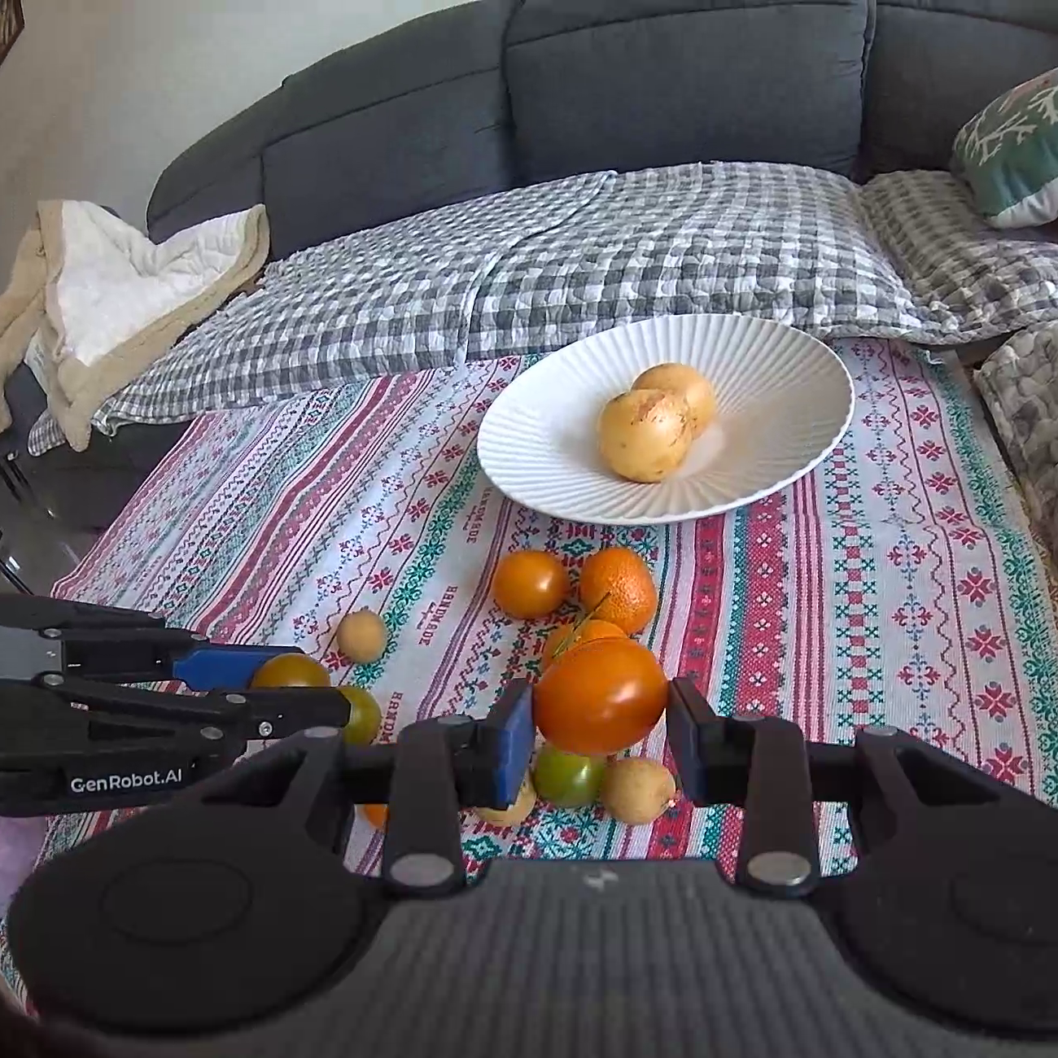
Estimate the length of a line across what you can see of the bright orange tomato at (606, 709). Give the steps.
Actual span ≈ 2.6 cm
Opposite edges: (572, 650), (627, 746)
Span in the image = sqrt((627 - 572)^2 + (746 - 650)^2) = 111 px
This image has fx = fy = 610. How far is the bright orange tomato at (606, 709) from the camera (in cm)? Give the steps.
Distance = focal length * actual span / span in the image = 610 * 2.6 / 111 = 14.3 cm
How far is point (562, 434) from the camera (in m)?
0.364
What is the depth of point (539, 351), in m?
0.476
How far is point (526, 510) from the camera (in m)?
0.336
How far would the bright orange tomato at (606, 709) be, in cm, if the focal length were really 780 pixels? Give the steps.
Distance = focal length * actual span / span in the image = 780 * 2.6 / 111 = 18.3 cm
